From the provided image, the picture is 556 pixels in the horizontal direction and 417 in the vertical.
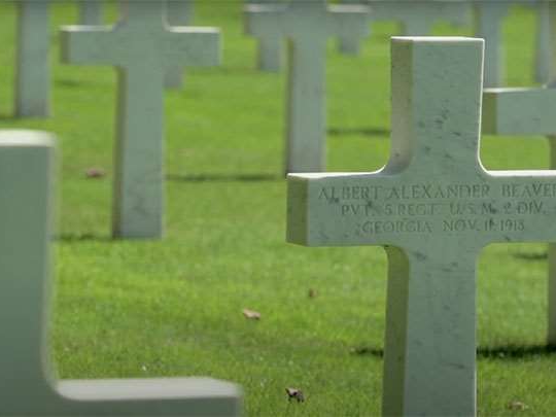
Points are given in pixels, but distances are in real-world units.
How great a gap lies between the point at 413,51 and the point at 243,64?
19.5m

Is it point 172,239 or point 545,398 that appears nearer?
point 545,398

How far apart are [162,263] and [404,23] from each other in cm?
922

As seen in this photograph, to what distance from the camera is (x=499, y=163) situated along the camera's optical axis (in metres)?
16.7

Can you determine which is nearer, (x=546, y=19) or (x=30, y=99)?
(x=30, y=99)

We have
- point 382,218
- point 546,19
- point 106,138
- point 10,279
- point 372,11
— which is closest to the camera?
point 10,279

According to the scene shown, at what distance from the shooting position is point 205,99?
2113 cm

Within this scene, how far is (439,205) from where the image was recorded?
6.63m

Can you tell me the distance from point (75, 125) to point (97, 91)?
2621mm

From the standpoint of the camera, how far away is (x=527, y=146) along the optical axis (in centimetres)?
1812

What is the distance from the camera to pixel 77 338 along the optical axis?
901 centimetres

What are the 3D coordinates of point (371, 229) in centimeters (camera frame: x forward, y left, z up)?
(651, -31, -7)

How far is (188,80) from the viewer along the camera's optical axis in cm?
2318

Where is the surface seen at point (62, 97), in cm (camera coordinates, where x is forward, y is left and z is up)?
(2031, 224, 115)

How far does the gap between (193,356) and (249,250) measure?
11.6 feet

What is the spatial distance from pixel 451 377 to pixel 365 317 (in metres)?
3.24

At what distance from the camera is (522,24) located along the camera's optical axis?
116 ft

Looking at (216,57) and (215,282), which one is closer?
(215,282)

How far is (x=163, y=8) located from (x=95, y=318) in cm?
380

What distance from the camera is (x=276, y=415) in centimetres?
741

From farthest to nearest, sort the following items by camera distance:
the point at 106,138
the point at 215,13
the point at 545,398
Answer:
the point at 215,13, the point at 106,138, the point at 545,398

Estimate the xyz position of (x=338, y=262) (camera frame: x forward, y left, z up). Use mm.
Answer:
(11874, -365, -325)

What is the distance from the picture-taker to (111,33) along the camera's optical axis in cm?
1272
